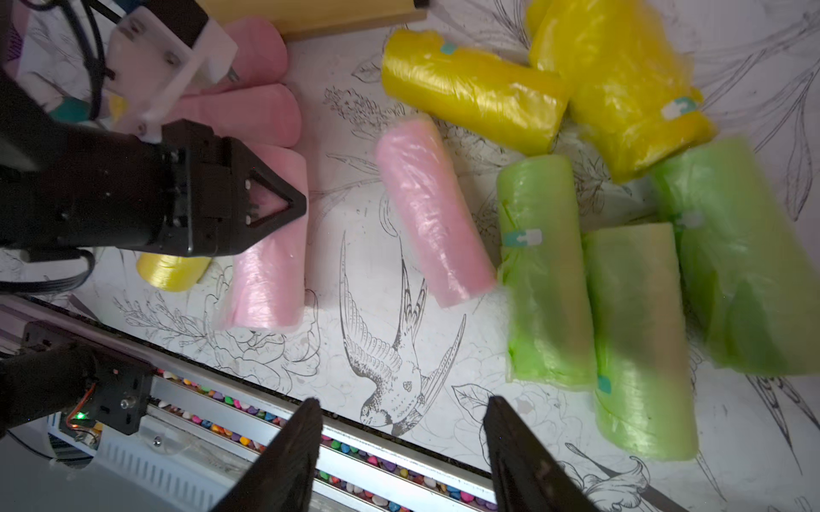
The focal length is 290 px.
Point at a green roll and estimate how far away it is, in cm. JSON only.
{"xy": [542, 254], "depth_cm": 18.9}
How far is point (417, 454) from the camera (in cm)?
25.1
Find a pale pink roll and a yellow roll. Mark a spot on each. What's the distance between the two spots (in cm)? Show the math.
Pale pink roll: at (414, 162), depth ≈ 21.2 cm
Yellow roll: at (493, 97), depth ≈ 20.0 cm
Difference across the image ≈ 6.7 cm
Depth difference = 21.2 - 20.0 = 1.2 cm
Total distance = √(difference across the image² + depth difference²) = √(6.7² + 1.2²) = 6.8 cm
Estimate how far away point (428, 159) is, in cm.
21.1
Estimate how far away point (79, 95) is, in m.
0.366
